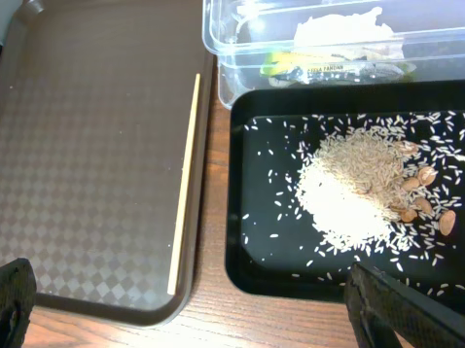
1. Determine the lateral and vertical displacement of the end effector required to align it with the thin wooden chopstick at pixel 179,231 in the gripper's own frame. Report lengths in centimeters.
You'd move 0.8 centimeters left and 11.5 centimeters down.
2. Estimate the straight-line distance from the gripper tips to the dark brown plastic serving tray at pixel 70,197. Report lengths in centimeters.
Something like 30.2 centimeters.
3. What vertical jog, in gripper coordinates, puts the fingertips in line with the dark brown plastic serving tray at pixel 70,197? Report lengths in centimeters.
It's 10.6 centimeters down in the gripper's frame.
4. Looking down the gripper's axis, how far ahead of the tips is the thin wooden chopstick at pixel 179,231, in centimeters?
Approx. 19.4 centimeters.
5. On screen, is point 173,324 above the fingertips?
No.
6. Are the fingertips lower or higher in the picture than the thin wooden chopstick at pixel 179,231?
In the picture, the fingertips appear lower than the thin wooden chopstick at pixel 179,231.
